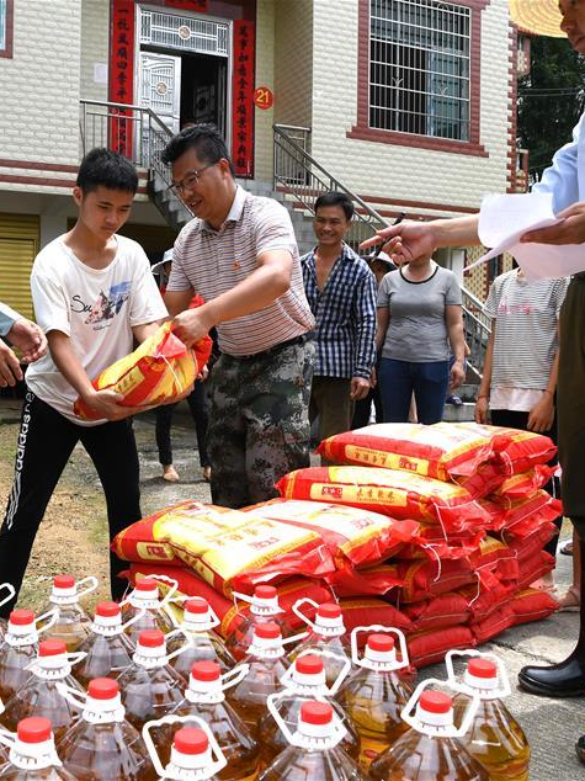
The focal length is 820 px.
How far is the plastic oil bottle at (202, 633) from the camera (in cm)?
190.2
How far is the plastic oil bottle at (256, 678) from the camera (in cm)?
180.4
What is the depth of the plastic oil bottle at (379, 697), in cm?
179.4
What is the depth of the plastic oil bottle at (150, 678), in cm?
170.9
